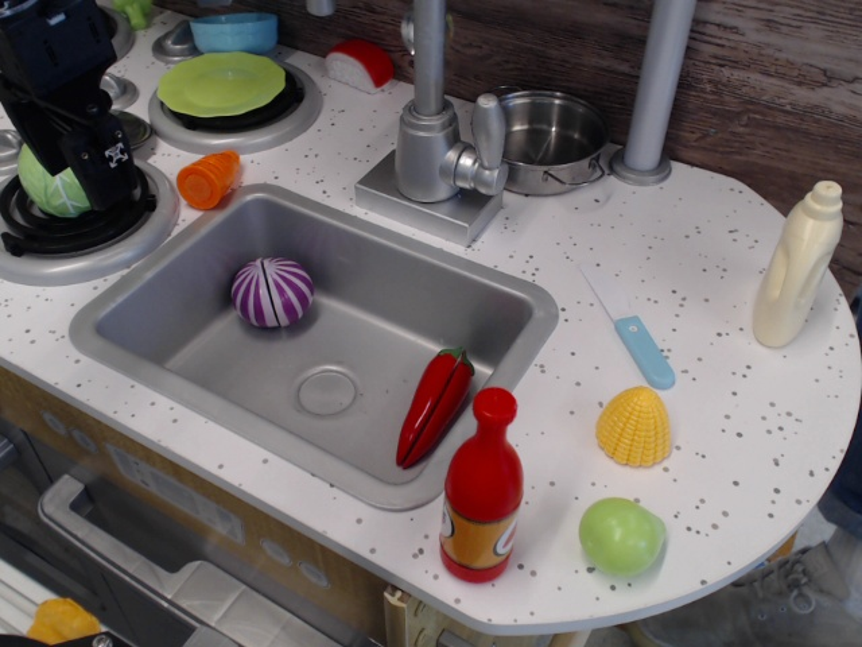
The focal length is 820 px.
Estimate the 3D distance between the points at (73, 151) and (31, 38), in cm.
5.3
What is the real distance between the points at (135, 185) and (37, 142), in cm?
6.2
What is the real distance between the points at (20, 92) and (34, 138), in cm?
4.9
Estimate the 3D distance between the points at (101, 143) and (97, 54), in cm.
4.7
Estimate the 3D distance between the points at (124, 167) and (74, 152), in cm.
3.7
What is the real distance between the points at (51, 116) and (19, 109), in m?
0.03
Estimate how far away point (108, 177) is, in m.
0.43
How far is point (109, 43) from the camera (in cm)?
41.1
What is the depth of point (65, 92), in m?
0.40
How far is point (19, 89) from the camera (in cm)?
40.2
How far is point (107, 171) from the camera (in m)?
0.43
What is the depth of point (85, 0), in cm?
39.0
